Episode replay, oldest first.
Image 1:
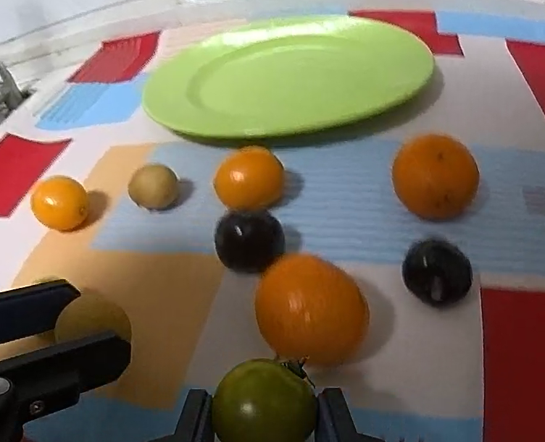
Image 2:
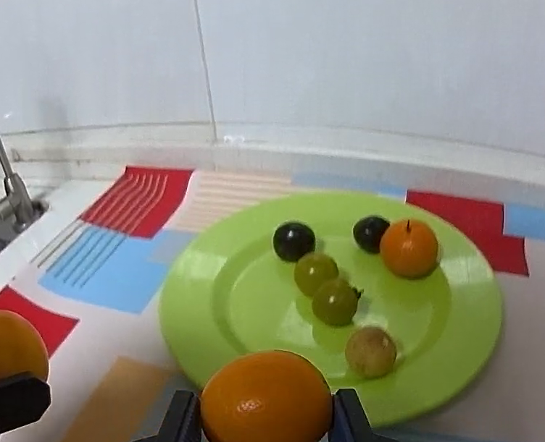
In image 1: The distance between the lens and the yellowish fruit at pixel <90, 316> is 139 millimetres.
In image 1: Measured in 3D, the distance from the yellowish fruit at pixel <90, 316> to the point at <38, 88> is 470 millimetres.
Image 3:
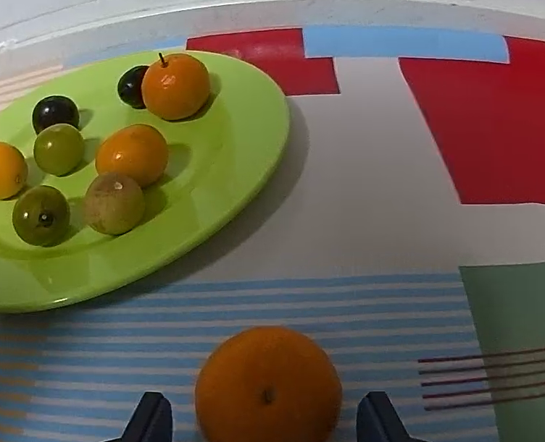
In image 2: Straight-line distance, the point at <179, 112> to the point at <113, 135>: 95 millimetres.
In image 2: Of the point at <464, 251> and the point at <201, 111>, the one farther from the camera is the point at <201, 111>.
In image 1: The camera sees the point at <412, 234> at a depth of 198 millimetres.
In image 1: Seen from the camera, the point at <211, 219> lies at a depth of 229 millimetres.
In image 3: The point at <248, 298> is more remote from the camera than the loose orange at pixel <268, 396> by 61 millimetres.
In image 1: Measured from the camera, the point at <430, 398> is 139 millimetres away.
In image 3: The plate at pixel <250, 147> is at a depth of 209 millimetres.
